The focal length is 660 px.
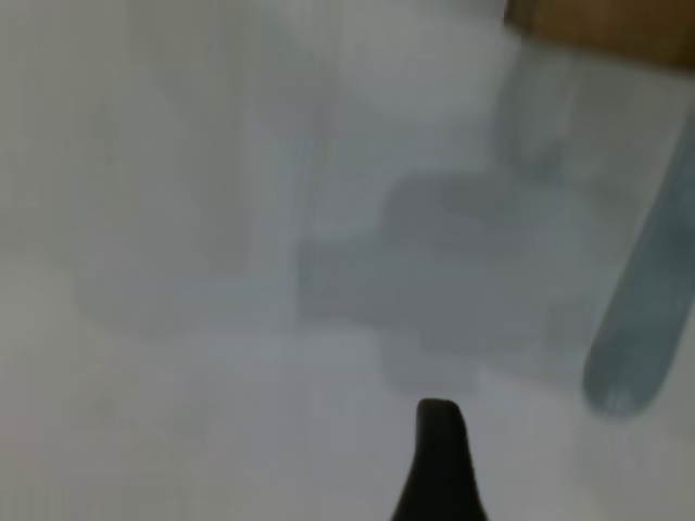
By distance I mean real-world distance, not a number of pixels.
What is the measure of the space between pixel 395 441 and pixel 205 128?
0.098m

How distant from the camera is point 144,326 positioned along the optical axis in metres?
0.177

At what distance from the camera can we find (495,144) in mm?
152

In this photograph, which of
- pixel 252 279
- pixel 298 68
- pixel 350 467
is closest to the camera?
pixel 298 68

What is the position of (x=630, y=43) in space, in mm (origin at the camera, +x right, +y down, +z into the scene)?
(51, -40, 119)

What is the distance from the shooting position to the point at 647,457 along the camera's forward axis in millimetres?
181

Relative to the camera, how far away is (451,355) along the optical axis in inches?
6.83

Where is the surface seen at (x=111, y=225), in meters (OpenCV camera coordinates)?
(-0.058, -0.010, 0.166)

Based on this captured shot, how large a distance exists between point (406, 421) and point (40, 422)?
0.104m

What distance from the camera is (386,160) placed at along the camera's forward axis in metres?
0.155

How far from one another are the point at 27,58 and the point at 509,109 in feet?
0.361

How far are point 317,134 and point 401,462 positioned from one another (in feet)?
0.313

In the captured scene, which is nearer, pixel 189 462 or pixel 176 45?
pixel 176 45

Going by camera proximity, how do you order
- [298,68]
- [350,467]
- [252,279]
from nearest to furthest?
[298,68] < [252,279] < [350,467]

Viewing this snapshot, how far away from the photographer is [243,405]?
0.184 m

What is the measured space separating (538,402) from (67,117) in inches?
5.43

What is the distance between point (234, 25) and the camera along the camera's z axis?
0.146m

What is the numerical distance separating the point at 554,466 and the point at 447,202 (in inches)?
3.24

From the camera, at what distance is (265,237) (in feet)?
0.540

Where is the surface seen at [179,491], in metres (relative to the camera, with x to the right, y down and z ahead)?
(-0.048, 0.066, 0.197)

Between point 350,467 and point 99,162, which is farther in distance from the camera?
point 350,467

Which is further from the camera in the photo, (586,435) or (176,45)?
(586,435)

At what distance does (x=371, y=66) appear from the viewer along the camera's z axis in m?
0.147
